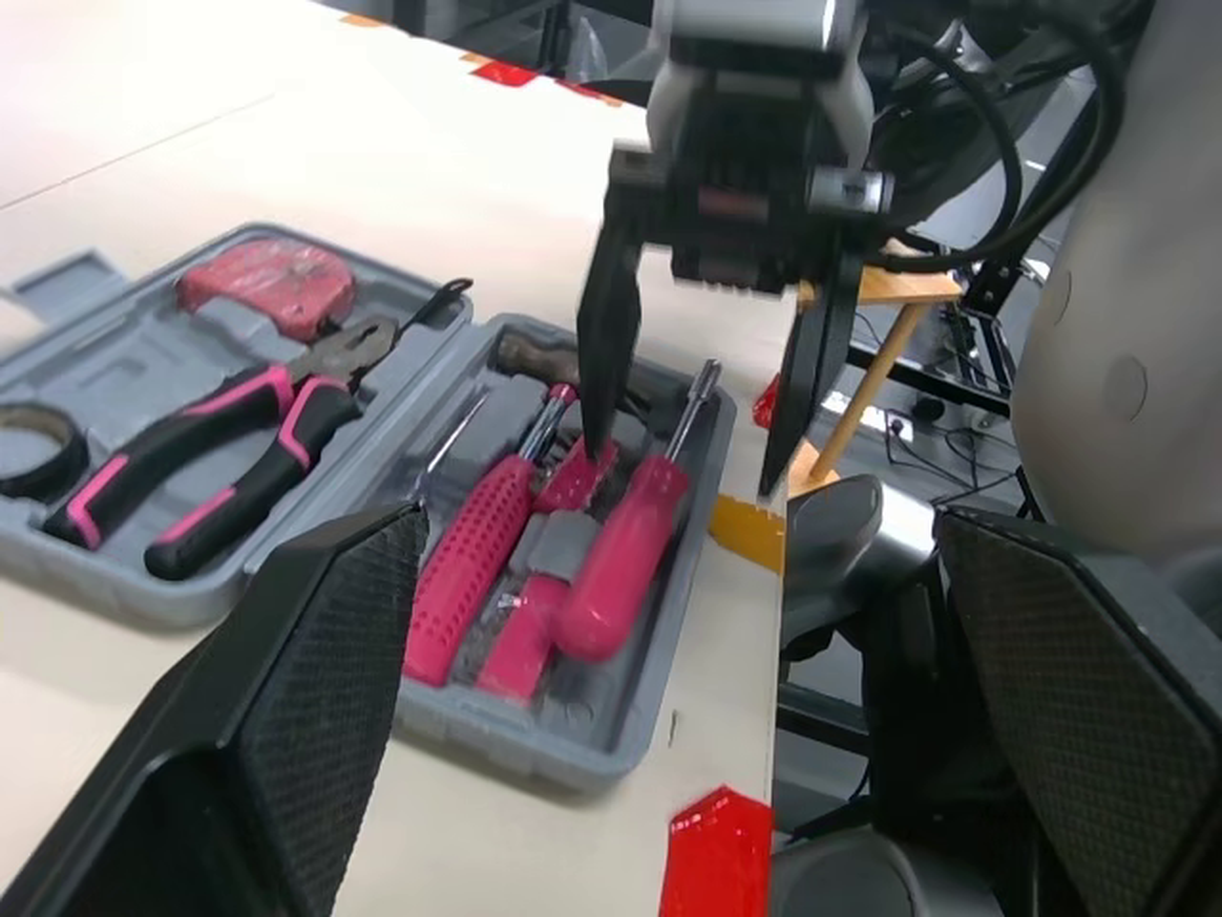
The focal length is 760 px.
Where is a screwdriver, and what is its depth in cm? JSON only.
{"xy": [482, 535], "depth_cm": 24.9}
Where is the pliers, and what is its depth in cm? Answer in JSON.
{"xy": [302, 392], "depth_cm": 27.7}
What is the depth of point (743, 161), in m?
0.194
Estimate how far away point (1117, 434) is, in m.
0.230
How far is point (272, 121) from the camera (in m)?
0.502
